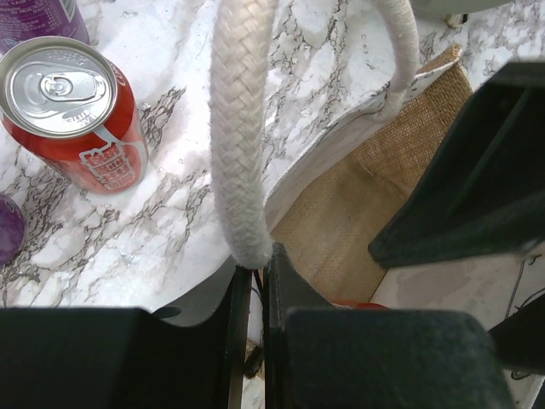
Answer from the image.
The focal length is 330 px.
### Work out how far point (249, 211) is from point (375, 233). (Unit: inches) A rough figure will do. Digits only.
11

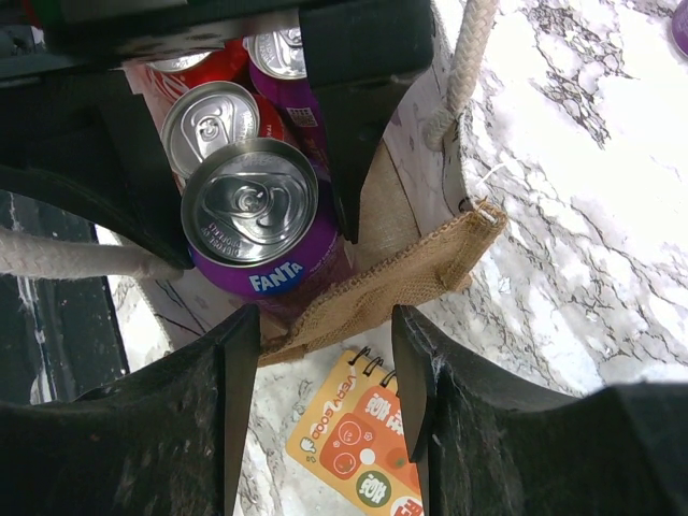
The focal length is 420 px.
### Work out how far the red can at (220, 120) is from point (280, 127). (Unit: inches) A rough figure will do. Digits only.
1

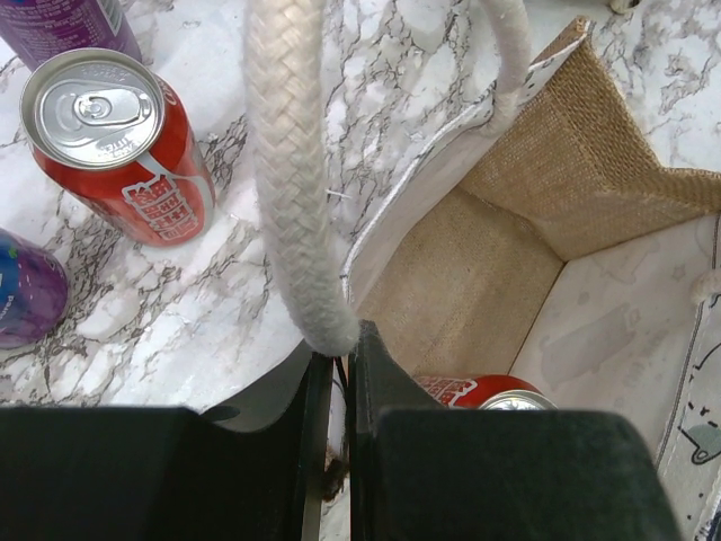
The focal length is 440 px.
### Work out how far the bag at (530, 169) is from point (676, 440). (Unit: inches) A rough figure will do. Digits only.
6

